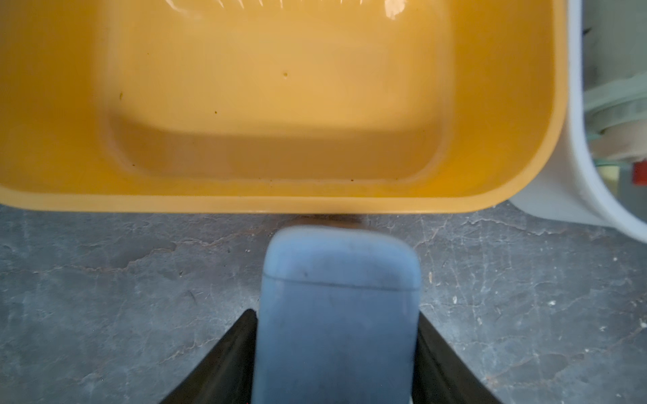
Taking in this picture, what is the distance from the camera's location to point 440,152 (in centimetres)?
14.9

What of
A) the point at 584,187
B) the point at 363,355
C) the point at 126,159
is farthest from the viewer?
the point at 126,159

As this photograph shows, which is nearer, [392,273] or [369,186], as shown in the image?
[392,273]

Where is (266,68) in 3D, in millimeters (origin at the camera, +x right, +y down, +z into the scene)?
(-39, -77, 145)

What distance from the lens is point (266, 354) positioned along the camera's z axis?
68 millimetres

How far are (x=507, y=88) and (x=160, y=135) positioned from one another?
0.194 metres

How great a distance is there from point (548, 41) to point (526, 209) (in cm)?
9.0

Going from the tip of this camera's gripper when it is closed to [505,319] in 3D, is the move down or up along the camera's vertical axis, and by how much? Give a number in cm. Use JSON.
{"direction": "down", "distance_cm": 2.9}

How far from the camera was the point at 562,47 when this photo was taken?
0.093 meters

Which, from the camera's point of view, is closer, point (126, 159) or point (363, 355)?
point (363, 355)

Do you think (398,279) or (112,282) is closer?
(398,279)

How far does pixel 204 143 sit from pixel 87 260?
3.80 inches

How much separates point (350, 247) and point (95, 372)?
0.179m

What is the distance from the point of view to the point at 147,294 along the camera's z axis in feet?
0.454

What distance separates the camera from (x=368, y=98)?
149 mm

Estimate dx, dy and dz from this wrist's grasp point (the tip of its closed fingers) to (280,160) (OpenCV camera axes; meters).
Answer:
(-0.029, -0.072, 0.048)

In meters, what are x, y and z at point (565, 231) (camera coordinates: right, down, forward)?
(0.170, 0.024, 0.160)

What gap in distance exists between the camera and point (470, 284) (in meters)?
0.153

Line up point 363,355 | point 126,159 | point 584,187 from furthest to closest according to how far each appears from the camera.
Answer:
1. point 126,159
2. point 584,187
3. point 363,355

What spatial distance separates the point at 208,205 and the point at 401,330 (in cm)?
7.4

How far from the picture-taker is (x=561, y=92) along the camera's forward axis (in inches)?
3.60

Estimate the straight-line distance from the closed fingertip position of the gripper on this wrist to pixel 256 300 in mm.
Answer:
66

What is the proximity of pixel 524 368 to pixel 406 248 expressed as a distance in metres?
0.164

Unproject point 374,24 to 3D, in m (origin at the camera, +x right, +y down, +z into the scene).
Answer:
(0.032, -0.107, 0.151)

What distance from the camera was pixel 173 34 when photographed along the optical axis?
141mm

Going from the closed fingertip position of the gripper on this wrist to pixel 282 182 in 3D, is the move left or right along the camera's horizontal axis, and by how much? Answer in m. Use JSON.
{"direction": "left", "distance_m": 0.028}

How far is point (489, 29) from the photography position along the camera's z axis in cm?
12.1
